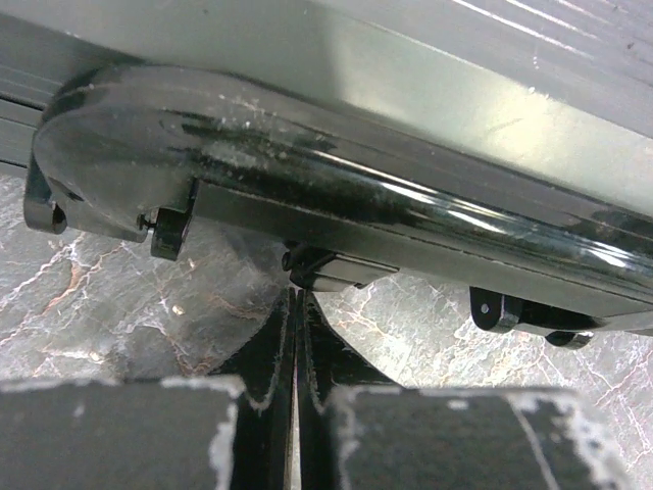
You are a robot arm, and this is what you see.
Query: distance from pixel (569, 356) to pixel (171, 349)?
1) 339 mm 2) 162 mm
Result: 2)
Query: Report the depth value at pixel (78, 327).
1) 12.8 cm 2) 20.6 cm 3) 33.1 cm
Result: 1)
